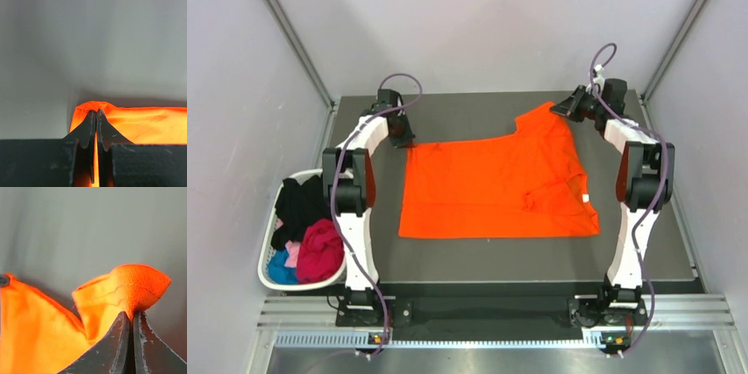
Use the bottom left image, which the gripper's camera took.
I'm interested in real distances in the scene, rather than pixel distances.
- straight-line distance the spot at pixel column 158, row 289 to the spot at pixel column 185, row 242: 5.5 in
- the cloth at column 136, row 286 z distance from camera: 5.6 in
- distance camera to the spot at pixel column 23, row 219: 24.1 in
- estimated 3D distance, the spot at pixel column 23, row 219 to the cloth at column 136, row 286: 20.0 in
